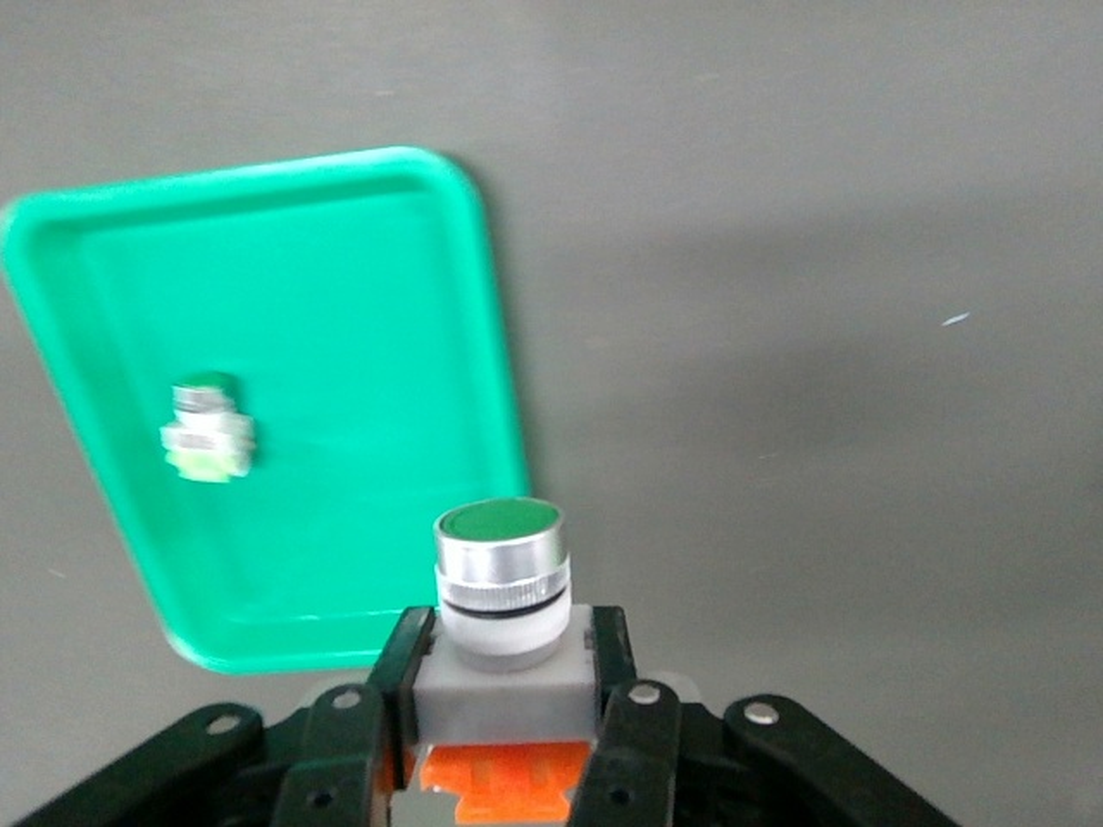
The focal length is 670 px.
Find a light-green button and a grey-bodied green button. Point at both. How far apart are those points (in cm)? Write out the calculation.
Light-green button: at (209, 440), depth ≈ 40.2 cm
Grey-bodied green button: at (502, 588), depth ≈ 12.9 cm
Offset in the image plane ≈ 20.1 cm
Depth offset = 40.2 - 12.9 = 27.3 cm
Straight-line distance = sqrt(offset in the image plane^2 + depth offset^2) = sqrt(20.1^2 + 27.3^2) = 33.9 cm
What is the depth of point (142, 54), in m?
0.34
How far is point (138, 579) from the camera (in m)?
0.49
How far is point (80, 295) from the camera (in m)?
0.39
